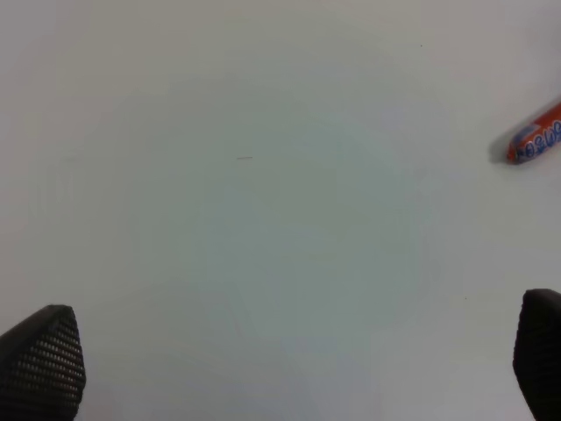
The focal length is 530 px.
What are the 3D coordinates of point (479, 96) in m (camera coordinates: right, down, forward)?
(0.183, -0.107, 0.502)

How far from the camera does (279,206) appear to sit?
43.0 cm

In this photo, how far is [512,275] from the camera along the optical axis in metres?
0.40

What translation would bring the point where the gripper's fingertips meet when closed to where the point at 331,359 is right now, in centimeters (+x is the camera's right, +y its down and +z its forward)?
(2.9, 7.2, 24.3)

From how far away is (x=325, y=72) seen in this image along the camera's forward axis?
20.22 inches

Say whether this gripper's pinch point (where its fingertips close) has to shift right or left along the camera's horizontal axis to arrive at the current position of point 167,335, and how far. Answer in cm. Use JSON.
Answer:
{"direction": "left", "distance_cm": 8.3}

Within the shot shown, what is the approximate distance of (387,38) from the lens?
0.54 meters

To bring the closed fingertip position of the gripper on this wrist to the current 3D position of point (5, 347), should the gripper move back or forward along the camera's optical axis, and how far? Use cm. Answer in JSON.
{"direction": "back", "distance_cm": 2.3}

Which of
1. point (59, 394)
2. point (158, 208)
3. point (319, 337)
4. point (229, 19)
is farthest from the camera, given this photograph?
point (229, 19)

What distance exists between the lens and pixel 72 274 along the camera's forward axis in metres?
0.39

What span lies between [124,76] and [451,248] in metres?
0.33

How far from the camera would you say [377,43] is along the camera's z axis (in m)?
0.54

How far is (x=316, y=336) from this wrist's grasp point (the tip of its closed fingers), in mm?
259

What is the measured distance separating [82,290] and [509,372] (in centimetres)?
30.1

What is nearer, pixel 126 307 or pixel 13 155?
pixel 126 307

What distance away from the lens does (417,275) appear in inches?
15.75

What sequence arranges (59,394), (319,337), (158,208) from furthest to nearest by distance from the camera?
(158,208) > (319,337) > (59,394)

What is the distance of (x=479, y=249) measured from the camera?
414 millimetres

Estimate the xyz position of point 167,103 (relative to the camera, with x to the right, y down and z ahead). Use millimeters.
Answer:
(-104, -97, 485)

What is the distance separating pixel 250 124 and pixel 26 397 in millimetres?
394

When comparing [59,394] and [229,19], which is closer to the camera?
[59,394]

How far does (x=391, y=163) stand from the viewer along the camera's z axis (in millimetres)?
457

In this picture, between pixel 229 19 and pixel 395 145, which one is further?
pixel 229 19

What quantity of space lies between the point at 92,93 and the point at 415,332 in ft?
1.14

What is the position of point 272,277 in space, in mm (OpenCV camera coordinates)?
(-8, 49, 395)

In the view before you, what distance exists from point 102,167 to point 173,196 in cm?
6.7

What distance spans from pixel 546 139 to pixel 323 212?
0.640 feet
